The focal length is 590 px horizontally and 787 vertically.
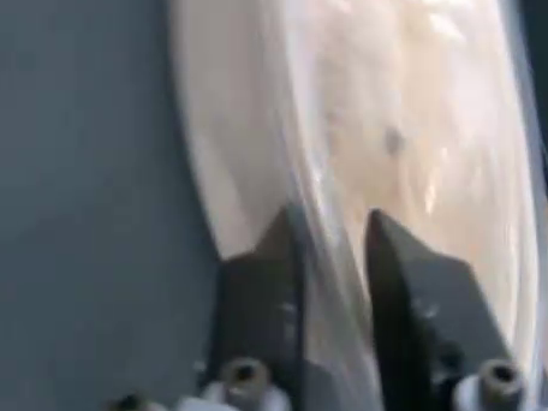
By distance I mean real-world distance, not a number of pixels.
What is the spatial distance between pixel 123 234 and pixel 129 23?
0.048 metres

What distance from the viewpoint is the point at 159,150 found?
168 millimetres

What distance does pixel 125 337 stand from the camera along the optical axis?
0.147 m

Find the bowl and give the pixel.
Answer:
(382, 60)

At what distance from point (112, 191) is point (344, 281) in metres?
0.064

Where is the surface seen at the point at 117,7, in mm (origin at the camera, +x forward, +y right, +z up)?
(170, -44, 42)

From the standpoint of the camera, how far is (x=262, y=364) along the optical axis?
96 mm

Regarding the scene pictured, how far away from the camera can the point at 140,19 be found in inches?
6.86

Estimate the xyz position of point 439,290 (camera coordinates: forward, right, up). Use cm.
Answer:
(11.1, 3.2, -1.2)

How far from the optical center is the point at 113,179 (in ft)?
0.509

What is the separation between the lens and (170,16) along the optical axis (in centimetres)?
18.3

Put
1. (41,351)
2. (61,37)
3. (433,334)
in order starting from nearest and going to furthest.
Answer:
1. (433,334)
2. (41,351)
3. (61,37)

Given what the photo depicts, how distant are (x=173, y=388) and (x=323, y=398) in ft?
0.208

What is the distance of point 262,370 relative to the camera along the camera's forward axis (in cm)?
9.4

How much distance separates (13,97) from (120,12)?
0.041 m

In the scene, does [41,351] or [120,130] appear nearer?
[41,351]

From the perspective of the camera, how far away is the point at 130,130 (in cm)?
16.3

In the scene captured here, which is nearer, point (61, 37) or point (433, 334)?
point (433, 334)
